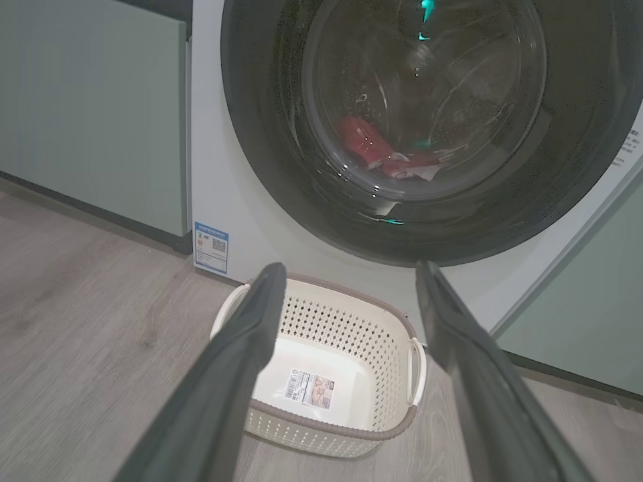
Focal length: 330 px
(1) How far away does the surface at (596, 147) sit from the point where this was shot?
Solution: Roughly 35.8 cm.
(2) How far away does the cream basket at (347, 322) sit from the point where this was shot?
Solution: Roughly 63.3 cm.
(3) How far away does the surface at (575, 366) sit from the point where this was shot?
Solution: Roughly 63.0 cm.
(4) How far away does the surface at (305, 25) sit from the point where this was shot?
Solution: Roughly 41.5 cm.
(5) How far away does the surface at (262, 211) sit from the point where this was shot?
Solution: Roughly 60.2 cm.
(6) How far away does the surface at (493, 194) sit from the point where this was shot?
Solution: Roughly 44.1 cm.
